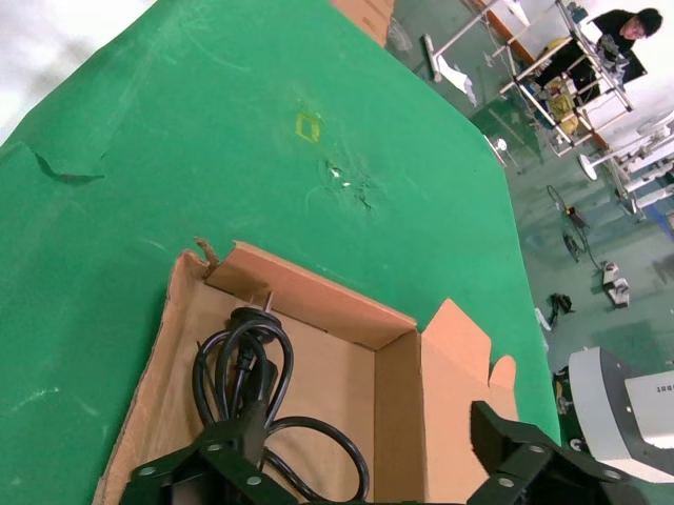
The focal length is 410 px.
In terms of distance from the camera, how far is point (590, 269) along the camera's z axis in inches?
134.79

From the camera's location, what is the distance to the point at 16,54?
11.67 inches

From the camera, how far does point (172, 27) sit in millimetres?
370

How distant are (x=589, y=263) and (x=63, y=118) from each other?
3.948 meters

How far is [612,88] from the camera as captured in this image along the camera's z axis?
3.865 meters

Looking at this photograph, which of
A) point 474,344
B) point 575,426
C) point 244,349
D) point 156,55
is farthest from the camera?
point 575,426

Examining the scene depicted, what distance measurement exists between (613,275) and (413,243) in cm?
385.7

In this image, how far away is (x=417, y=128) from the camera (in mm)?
647

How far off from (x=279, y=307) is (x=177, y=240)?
0.093 meters

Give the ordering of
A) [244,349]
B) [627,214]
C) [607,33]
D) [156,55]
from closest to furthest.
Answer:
1. [244,349]
2. [156,55]
3. [607,33]
4. [627,214]

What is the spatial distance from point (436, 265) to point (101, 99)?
1.277 ft

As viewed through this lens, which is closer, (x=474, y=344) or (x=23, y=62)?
(x=23, y=62)

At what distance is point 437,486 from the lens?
306 mm

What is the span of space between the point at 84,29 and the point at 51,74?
0.064 metres

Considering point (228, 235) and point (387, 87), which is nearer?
point (228, 235)

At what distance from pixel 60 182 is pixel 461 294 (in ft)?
1.439

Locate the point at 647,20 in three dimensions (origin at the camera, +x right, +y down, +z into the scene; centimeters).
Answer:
(297.4, -226.9, 394.7)

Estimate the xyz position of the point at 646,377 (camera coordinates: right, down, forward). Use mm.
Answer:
(1480, 590, 1967)

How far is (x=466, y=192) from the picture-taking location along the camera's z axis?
2.161 ft

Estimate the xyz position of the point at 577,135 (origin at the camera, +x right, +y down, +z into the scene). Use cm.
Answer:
(261.9, -131.9, 449.3)

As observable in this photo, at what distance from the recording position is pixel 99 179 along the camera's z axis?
0.935 feet

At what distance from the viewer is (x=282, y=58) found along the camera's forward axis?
0.496 m

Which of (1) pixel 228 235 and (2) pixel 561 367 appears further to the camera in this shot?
(2) pixel 561 367
